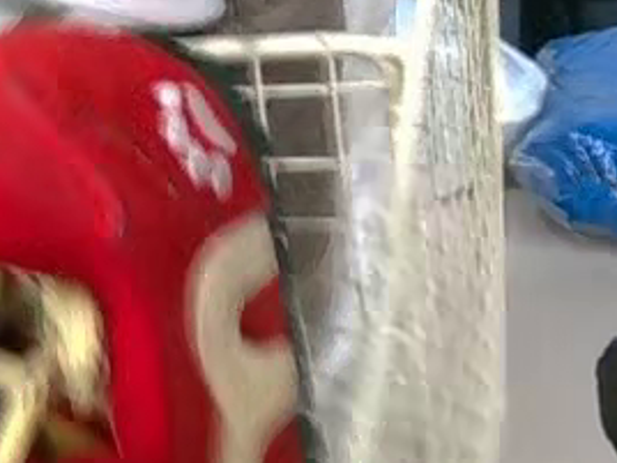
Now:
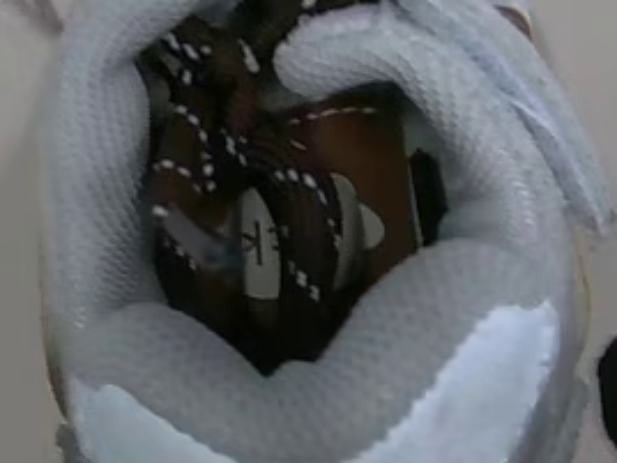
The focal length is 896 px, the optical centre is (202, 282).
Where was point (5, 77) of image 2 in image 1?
out of view
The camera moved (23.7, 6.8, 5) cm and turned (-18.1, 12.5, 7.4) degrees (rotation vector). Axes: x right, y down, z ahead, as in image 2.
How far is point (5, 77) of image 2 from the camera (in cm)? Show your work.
Match in image 1: out of view, so can't triangulate
Depth by eye ≈ 17.7 cm
